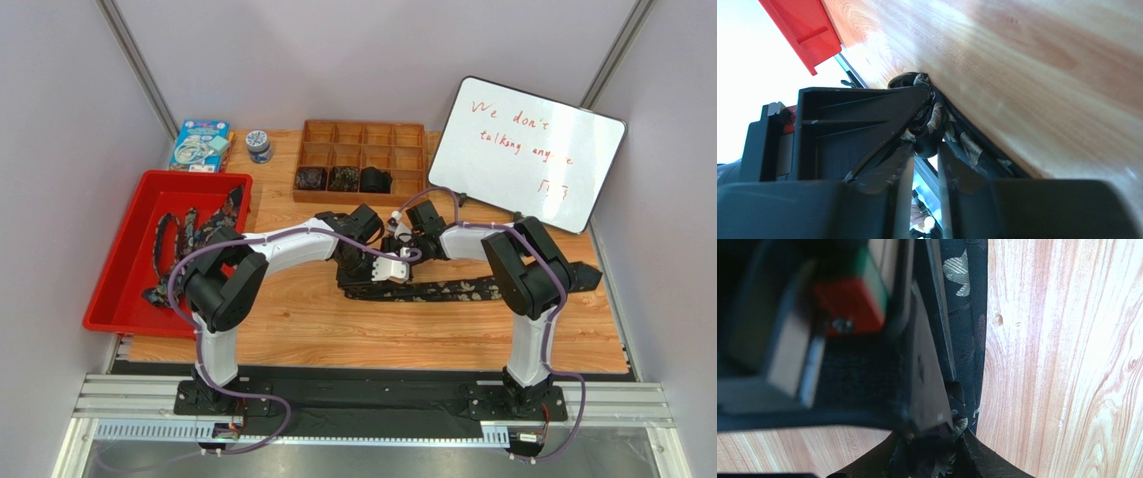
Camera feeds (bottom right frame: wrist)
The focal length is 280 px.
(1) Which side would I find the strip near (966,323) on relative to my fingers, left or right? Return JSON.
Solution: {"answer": "right"}
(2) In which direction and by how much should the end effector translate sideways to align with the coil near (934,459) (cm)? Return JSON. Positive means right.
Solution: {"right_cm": 0.1}
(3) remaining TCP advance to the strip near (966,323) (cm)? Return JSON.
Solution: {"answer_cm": 1.9}
